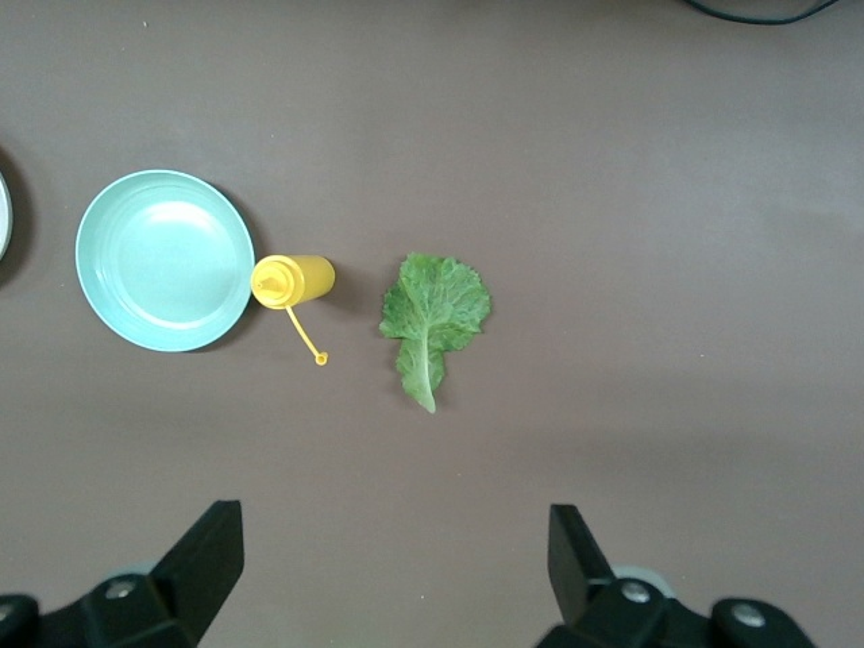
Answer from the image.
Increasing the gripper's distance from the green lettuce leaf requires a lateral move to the left.
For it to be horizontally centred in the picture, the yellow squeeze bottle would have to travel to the right.
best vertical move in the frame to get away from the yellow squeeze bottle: down
